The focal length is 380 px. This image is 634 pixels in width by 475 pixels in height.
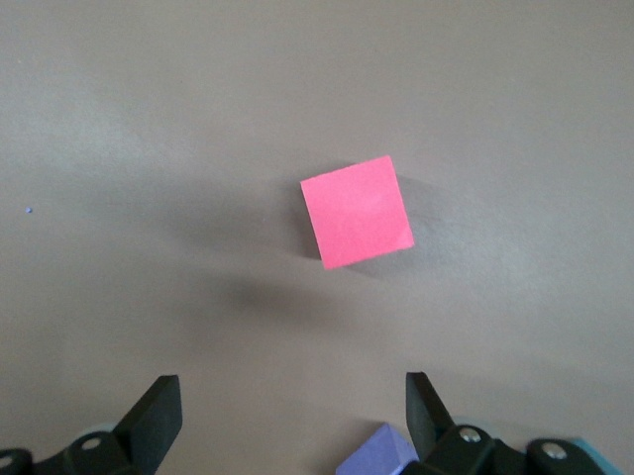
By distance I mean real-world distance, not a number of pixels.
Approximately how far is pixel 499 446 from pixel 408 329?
0.657 ft

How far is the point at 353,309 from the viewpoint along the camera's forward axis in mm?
305

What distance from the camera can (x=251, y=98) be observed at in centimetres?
30.5

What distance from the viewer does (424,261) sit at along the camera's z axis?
301 millimetres

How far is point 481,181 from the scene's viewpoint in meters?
0.298

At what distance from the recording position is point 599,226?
0.294m

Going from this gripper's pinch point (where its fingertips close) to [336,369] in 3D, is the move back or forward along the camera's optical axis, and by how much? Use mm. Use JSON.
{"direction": "forward", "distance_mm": 143}

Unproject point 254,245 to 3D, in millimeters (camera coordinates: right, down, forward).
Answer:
(-52, 5, 308)

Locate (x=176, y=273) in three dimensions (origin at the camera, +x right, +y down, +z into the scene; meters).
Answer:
(-0.116, 0.028, 0.311)

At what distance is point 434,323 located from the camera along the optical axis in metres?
0.302

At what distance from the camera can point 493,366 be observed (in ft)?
0.986

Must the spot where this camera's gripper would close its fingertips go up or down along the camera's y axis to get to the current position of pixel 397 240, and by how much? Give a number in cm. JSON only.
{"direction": "up", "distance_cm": 5.9}

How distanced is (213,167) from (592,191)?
0.977 ft

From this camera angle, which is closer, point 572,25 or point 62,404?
point 572,25

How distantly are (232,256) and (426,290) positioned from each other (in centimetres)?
15.7

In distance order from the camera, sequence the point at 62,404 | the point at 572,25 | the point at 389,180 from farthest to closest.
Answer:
the point at 62,404 → the point at 572,25 → the point at 389,180

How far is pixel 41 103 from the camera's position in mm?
313

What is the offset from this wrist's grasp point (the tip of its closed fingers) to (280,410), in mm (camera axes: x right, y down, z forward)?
(-20, 79, 145)

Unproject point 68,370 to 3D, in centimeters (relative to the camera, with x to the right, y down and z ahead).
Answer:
(-20.9, 11.0, 31.7)

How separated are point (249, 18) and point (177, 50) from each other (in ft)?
0.207

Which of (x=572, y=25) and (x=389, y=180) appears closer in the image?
(x=389, y=180)

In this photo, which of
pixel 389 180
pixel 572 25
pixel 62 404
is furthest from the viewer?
pixel 62 404

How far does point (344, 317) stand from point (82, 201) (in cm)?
23.4

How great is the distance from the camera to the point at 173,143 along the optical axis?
30.9 cm

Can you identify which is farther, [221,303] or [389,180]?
[221,303]

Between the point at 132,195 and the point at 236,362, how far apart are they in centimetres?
16.1

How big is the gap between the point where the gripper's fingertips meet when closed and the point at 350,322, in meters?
0.146
